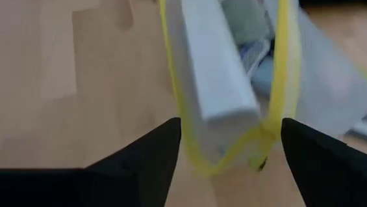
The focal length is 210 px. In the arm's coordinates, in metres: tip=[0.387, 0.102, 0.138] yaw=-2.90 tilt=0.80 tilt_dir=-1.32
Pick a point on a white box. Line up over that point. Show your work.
White box: pixel (214, 70)
Going straight down, the gripper lands at: (226, 138)
Offset right in the picture ≈ -0.008 m
Offset up in the picture ≈ 0.039 m
Picture right, in the arm's axes = (cos(yaw), sin(yaw)) = (cos(-2.90), sin(-2.90)) = (-0.971, -0.239)
Picture up, in the arm's axes = (-sin(yaw), cos(yaw)) = (0.239, -0.971)
Move = offset right * picture right + offset up * picture up = -0.008 * (-0.971, -0.239) + 0.039 * (0.239, -0.971) = (0.017, -0.036) m
New position = tip + move = (0.387, 0.102) + (0.017, -0.036) = (0.404, 0.066) m
Distance to move = sqrt(0.017^2 + (-0.036)^2) = 0.040 m
Already lined up (within 0.02 m)? 0.040 >= 0.02, so no
